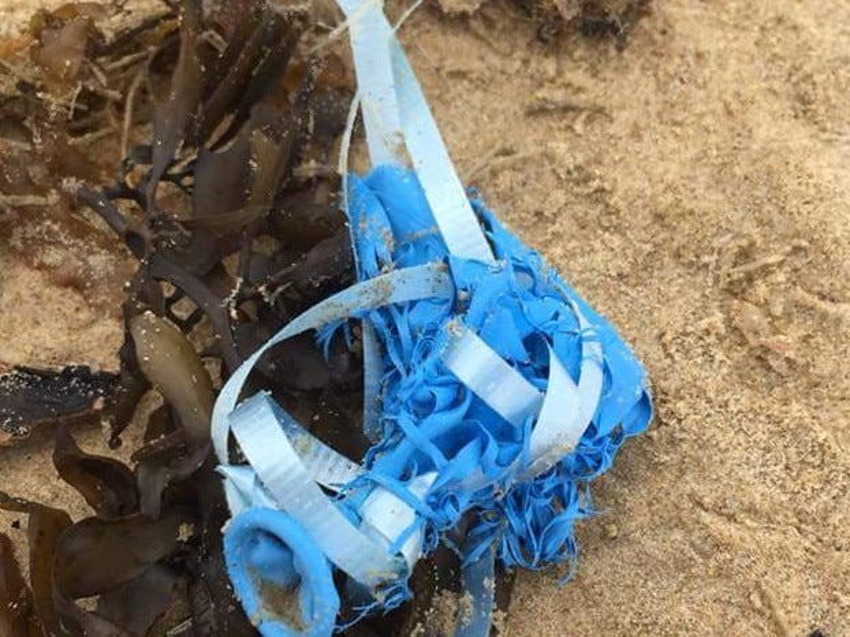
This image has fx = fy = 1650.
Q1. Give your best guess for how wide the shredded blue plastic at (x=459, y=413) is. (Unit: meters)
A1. Approximately 0.074 m

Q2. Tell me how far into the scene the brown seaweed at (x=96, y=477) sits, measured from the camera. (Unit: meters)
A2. Approximately 0.450 m

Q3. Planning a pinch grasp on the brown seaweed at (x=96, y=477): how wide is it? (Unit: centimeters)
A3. Approximately 1.3 cm

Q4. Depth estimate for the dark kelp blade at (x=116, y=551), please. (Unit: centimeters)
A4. Approximately 43.9 cm

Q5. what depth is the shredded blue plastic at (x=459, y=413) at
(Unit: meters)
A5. Approximately 0.426 m

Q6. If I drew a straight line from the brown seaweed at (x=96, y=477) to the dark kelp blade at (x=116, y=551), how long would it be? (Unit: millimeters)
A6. Approximately 23 mm

